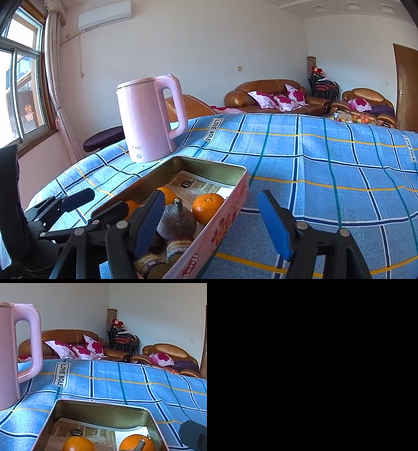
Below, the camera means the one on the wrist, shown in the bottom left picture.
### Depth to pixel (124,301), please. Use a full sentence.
In this image, the depth of pixel (124,301) is roughly 4.51 metres.

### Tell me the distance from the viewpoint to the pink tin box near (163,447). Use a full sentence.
Seen from the camera, the pink tin box near (163,447) lies at a depth of 0.18 metres.

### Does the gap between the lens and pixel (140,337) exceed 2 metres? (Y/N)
Y

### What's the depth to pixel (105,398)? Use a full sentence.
Measured from the camera, pixel (105,398) is 0.39 metres away.

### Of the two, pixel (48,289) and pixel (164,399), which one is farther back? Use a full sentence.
Checking pixel (48,289) against pixel (164,399), the farther from the camera turns out to be pixel (48,289).

